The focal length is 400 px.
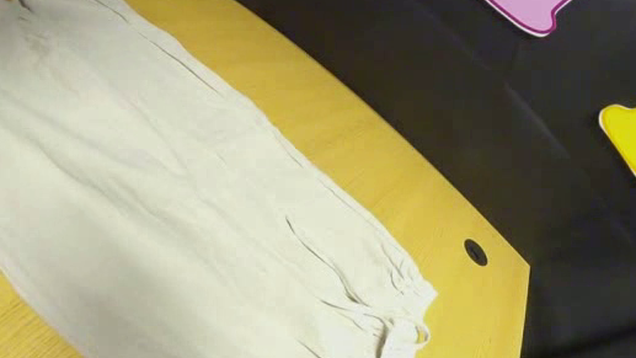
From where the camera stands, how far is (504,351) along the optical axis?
17.80 inches

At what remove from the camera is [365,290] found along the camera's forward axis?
396 mm

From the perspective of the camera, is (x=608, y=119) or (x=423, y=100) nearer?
(x=608, y=119)

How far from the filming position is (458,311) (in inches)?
18.34

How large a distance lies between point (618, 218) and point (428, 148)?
39.8cm

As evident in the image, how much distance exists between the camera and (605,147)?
1.714 feet

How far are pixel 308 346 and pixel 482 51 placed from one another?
0.572 meters

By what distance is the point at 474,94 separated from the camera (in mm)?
646

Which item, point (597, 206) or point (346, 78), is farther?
point (346, 78)

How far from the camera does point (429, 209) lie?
2.080ft

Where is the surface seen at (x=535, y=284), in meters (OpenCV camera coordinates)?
(0.483, 0.256, 0.748)

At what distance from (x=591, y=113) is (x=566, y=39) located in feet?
0.474

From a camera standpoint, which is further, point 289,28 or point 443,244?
point 289,28

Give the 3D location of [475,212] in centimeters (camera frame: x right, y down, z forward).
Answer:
(31.4, 6.9, 74.2)

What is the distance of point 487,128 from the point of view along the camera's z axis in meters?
0.659

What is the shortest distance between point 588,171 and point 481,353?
40.6 cm

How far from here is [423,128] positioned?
748 mm

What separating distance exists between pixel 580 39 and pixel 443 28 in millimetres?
228

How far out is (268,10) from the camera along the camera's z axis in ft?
2.700

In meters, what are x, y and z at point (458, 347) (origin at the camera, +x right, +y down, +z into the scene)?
(0.166, 0.229, 0.411)

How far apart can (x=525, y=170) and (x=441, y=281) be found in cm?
31.3
